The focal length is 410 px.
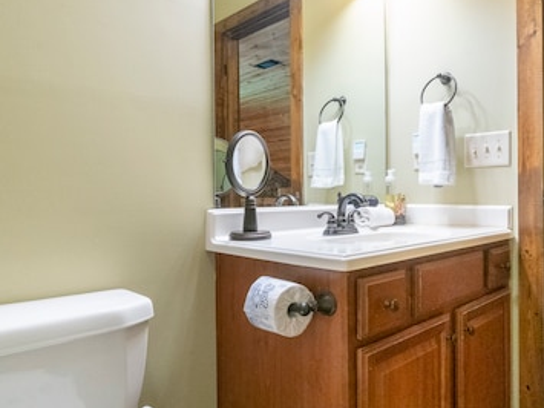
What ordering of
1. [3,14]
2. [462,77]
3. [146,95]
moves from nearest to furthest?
1. [3,14]
2. [146,95]
3. [462,77]

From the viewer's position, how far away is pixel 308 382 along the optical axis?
99 centimetres

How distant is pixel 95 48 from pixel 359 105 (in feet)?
3.65

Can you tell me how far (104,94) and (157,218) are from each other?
0.36 m

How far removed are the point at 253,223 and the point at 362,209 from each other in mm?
463

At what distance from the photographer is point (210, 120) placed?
4.31ft

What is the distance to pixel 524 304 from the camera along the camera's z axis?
1367mm

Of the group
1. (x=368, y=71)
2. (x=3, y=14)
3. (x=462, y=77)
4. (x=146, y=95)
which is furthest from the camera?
(x=368, y=71)

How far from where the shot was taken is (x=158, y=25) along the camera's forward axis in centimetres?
123

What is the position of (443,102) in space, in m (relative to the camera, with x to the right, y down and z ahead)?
(0.73, -0.43, 1.62)

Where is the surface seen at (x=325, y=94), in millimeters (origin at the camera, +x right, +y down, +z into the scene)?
(242, -476, 1732)

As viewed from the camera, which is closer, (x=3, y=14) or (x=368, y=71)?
(x=3, y=14)

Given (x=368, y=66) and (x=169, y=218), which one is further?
(x=368, y=66)

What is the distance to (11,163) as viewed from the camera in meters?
1.03

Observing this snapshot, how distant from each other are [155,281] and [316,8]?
1.27m

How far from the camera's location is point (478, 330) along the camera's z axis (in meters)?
1.26

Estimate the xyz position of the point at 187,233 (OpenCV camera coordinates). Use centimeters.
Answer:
(-24, 9, 128)

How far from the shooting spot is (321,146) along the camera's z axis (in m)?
1.71

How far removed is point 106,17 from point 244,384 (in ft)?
3.52

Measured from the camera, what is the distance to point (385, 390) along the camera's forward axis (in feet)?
3.20

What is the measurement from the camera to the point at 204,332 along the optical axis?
1306mm

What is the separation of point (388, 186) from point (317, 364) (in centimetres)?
108
